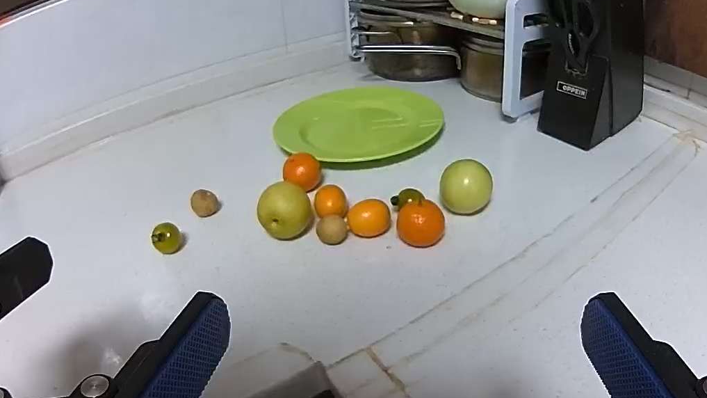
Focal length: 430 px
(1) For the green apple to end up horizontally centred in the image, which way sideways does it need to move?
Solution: Left.
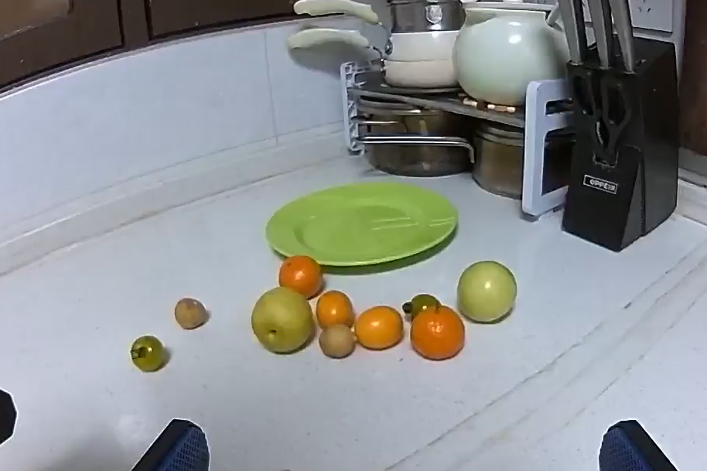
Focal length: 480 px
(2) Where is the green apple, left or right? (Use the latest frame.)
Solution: Right.
